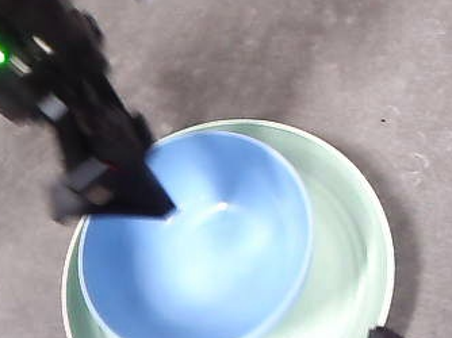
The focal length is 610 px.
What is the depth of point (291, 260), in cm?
35.0
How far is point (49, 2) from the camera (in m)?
0.257
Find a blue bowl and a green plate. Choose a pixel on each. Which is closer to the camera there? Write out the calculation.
Blue bowl: pixel (199, 250), depth ≈ 38.9 cm
Green plate: pixel (336, 311), depth ≈ 34.1 cm
Depths: 34.1 < 38.9
Closer: green plate
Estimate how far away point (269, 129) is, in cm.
38.5
